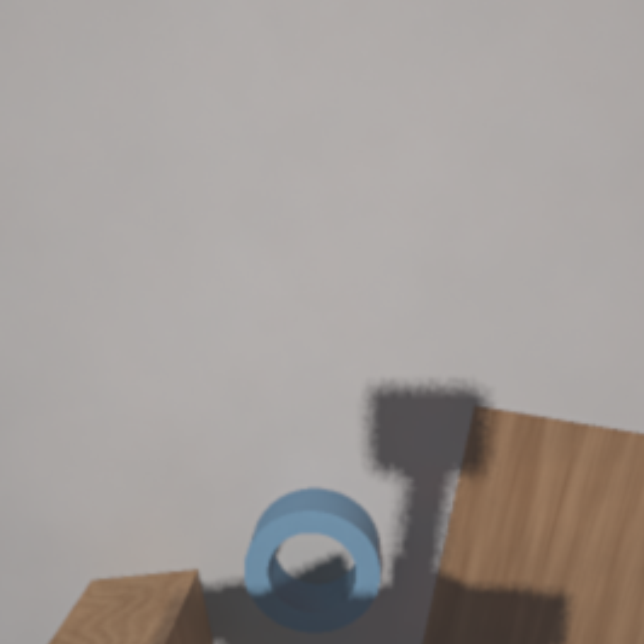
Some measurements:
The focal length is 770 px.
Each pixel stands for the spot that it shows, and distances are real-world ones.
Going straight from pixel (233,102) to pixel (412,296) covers 9 cm.
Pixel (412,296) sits 27 cm from the camera.
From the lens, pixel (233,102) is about 26 cm away.
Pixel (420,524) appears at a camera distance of 28 cm.
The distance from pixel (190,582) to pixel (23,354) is 10 cm.
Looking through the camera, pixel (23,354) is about 28 cm away.
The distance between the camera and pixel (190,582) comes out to 29 cm.
